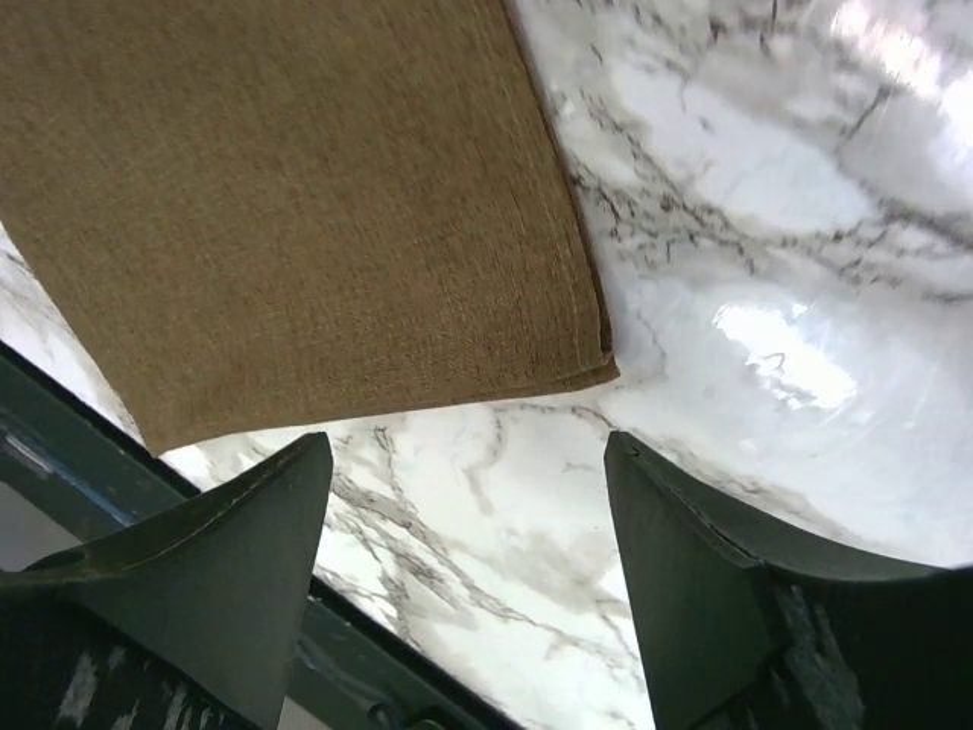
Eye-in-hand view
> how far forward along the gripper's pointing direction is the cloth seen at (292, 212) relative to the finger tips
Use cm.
9.3
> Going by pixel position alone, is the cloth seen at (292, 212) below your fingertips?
no
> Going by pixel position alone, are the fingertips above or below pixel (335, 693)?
above
